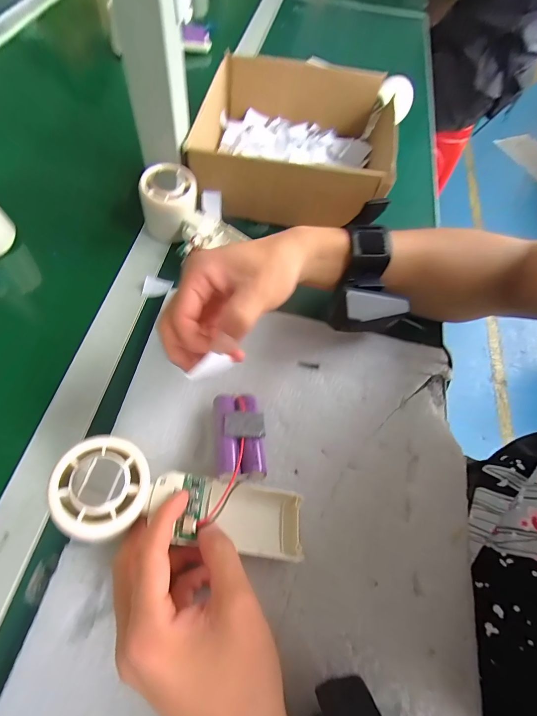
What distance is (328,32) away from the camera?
790mm

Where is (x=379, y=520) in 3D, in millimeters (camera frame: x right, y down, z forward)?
(79, 123, 243)

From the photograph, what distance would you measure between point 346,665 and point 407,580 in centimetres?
6.7

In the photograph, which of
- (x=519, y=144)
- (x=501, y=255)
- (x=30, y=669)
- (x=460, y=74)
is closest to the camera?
(x=30, y=669)

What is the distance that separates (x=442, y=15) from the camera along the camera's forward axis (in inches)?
43.04

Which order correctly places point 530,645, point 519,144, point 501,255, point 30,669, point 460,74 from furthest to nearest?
point 519,144, point 460,74, point 501,255, point 530,645, point 30,669

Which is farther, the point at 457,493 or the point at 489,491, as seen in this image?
the point at 489,491

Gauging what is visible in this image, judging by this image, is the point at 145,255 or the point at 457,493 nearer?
the point at 457,493

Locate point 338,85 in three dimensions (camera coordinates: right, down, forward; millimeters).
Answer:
(76, -323, 414)

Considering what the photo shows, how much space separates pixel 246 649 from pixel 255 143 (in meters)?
0.482

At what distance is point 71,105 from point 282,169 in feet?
3.987

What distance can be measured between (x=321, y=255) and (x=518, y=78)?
124.5 cm

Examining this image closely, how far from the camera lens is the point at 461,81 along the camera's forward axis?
96.4 centimetres

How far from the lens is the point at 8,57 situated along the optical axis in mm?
930

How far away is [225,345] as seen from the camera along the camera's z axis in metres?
0.208

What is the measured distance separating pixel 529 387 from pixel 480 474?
1.175 metres

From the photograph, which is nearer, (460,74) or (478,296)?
(478,296)

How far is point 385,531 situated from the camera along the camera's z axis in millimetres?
240

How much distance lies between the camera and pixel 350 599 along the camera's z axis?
0.213 meters

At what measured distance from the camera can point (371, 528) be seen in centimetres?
24.0

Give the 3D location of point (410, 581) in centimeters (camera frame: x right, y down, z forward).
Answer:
(9.4, 15.6, 22.6)

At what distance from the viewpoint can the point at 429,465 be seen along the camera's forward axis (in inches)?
10.49

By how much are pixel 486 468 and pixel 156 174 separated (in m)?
0.454
